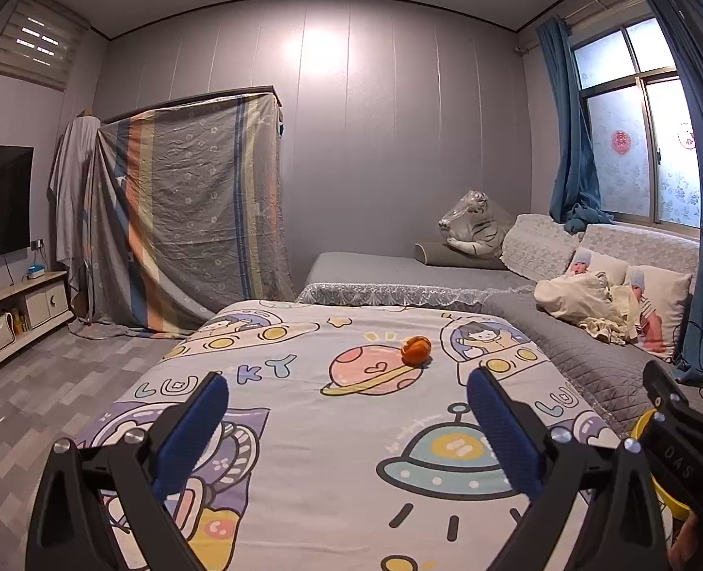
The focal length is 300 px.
From the camera, how far is the point at (527,148)?
A: 9.34 m B: 3.62 m C: 2.25 m D: 5.82 m
Answer: C
How much distance separates the camera from the point at (534,106)?
A: 0.99 m B: 0.47 m C: 2.07 m
Answer: C
How far off is the point at (161,198) from whoever took this picture?
A: 0.84 m B: 1.65 m C: 3.26 m D: 0.43 m
Answer: B
Depth of the point at (561,354) from the viewer?
A: 0.84 m B: 0.42 m
Answer: A
